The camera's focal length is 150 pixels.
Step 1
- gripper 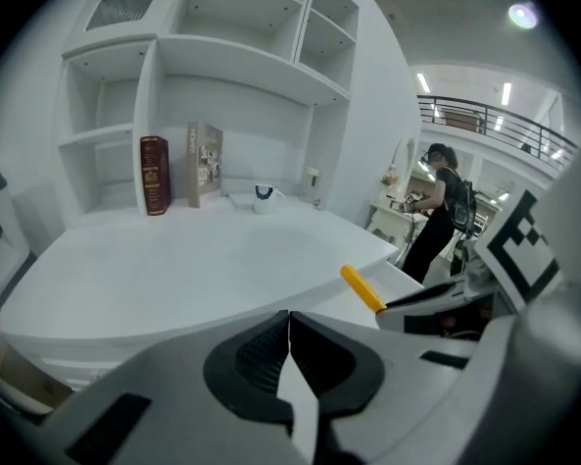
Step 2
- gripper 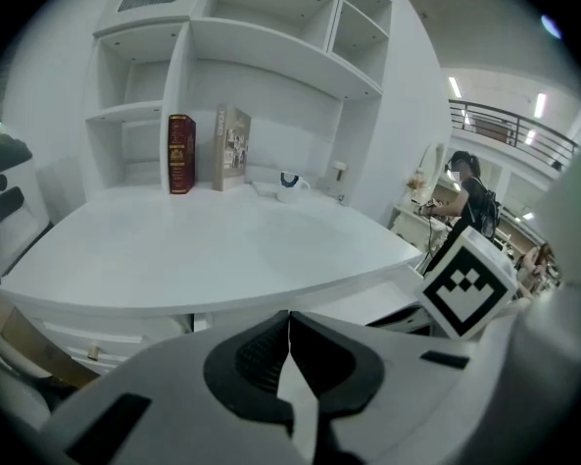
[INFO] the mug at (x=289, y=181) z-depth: 439mm
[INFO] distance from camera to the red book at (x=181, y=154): 333mm
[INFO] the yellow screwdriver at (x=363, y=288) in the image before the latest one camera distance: 170mm
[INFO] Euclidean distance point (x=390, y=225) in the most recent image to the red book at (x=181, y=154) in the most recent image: 1717mm
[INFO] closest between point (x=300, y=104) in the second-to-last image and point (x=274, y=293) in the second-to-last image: point (x=274, y=293) in the second-to-last image
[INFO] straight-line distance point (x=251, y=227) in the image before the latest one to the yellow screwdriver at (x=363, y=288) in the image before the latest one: 309mm
